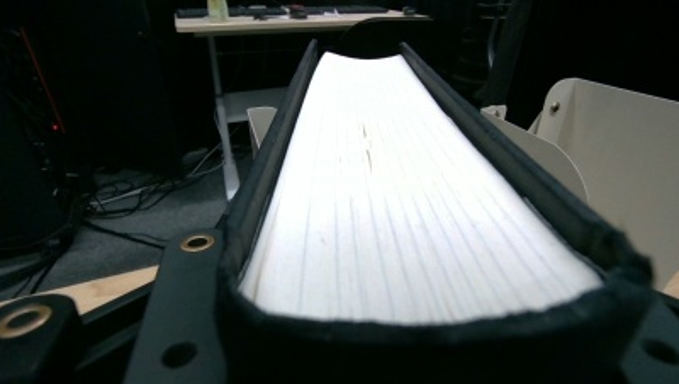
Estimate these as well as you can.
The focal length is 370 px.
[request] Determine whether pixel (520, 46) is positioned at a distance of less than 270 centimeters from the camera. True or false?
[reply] true
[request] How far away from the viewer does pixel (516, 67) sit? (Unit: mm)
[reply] about 1238 millimeters
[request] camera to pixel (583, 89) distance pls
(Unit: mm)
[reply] about 265 millimeters
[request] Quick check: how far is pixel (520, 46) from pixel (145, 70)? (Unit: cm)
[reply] about 132.6 centimeters
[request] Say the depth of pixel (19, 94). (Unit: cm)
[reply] about 134.9 centimeters
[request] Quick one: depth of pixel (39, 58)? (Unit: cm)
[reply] about 144.8 centimeters
